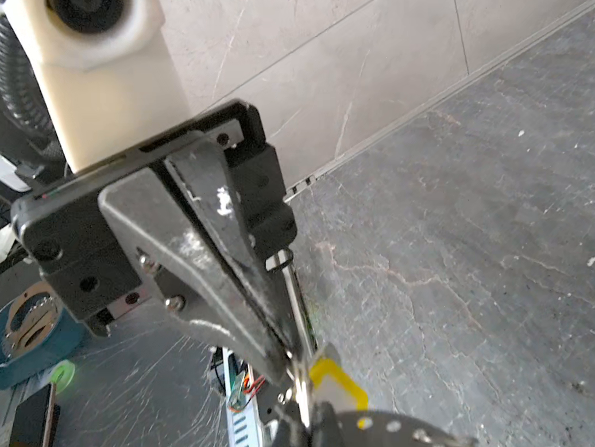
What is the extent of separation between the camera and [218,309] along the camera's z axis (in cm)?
11.5

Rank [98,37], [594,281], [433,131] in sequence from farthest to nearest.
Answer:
[433,131] > [594,281] > [98,37]

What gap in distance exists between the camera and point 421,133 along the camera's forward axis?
0.63 m

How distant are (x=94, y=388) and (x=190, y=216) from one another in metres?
0.64

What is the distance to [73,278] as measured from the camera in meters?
0.15

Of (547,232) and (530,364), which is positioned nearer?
(530,364)

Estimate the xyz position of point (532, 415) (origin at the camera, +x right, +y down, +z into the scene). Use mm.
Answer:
(214, 162, 353)

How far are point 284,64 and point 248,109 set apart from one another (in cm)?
50.8

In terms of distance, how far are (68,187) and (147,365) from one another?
1.789 ft

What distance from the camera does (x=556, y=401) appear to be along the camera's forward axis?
0.35m

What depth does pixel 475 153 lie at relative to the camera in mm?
550

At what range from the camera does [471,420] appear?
375mm

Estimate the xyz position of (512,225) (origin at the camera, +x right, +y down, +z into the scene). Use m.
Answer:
(0.261, 0.001, 0.462)

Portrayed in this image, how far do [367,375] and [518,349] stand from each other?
0.16 m

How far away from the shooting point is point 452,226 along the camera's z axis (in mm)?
503

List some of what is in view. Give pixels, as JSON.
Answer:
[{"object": "yellow tag", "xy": [336, 381]}]

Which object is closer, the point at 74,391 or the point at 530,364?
the point at 530,364

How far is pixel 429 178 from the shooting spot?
1.860 feet
